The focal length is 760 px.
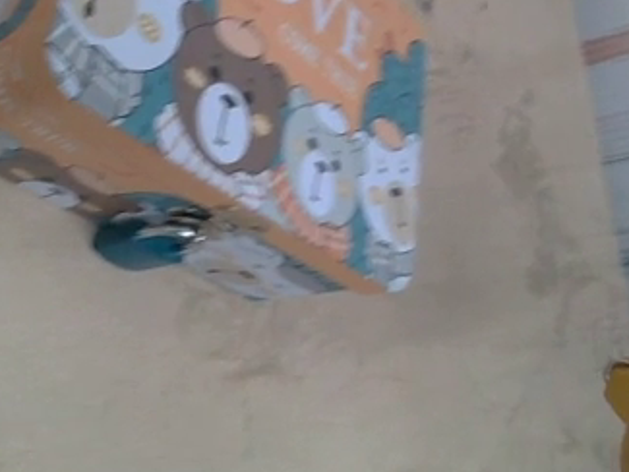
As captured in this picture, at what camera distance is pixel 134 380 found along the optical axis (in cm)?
28.1

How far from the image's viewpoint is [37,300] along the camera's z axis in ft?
0.83

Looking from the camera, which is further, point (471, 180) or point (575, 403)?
point (575, 403)

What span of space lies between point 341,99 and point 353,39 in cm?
2.9

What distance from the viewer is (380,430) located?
1.309ft

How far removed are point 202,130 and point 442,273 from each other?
11.07 inches

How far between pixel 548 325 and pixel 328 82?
1.214 feet

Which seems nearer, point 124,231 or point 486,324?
point 124,231

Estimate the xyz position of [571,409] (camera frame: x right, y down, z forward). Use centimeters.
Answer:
(18.8, 12.6, 59.5)

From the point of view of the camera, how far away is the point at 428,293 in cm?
45.8

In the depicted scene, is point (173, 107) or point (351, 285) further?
point (351, 285)

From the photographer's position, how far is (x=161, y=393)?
11.42 inches

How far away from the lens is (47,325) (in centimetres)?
25.4

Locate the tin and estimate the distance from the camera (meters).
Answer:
(242,60), 0.240 meters

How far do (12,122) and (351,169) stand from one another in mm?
125

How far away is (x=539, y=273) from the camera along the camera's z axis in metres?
0.59

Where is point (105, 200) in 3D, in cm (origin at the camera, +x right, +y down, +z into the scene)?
(-7.1, -1.2, 25.1)

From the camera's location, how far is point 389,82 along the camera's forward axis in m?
0.31
